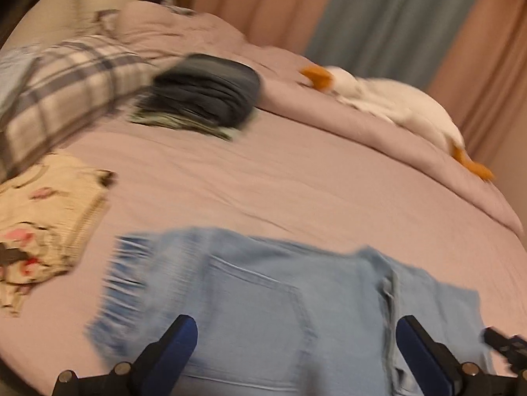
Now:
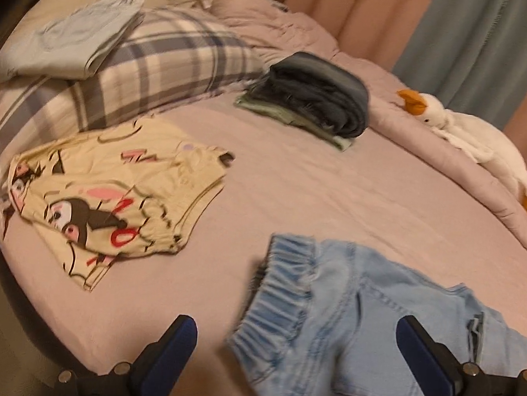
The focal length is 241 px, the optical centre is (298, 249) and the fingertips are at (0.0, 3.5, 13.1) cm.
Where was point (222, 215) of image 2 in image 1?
[103, 230]
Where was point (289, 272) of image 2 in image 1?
[125, 267]
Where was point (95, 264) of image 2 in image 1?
[15, 293]
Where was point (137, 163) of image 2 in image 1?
[41, 200]
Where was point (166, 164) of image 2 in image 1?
[59, 195]
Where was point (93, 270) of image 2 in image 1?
[16, 299]
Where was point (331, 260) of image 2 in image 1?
[167, 248]
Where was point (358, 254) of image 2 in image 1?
[204, 238]
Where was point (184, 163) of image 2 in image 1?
[70, 191]
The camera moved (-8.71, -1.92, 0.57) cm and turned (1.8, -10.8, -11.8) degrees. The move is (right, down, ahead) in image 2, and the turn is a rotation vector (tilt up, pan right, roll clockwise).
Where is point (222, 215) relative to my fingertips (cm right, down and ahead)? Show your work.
Same point in image 1: (103, 230)
Lens distortion: too large to triangulate
Depth by eye ≈ 23.0 cm
Right of the camera ≈ -7.5 cm
Down from the camera ≈ -3.3 cm
From the fingertips = (right, down, depth) - fingertips = (-7.5, -3.3, 23.0) - (0.0, 3.5, 13.1) = (-7.5, -6.8, 9.9) cm
Between the fingers? no
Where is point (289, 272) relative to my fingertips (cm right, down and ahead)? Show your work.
Same point in image 1: (125, 267)
Lens distortion: too large to triangulate
Depth by eye ≈ 15.2 cm
Right of the camera = (x - centre x) × depth / focal length = (289 - 298) × 15.2 / 241 = -0.6 cm
Down from the camera = (y - centre y) × depth / focal length = (272 - 249) × 15.2 / 241 = 1.5 cm
From the fingertips = (right, down, depth) - fingertips = (-0.6, 1.5, 15.2) - (0.0, 3.5, 13.1) = (-0.6, -2.0, 2.1) cm
Between the fingers? no
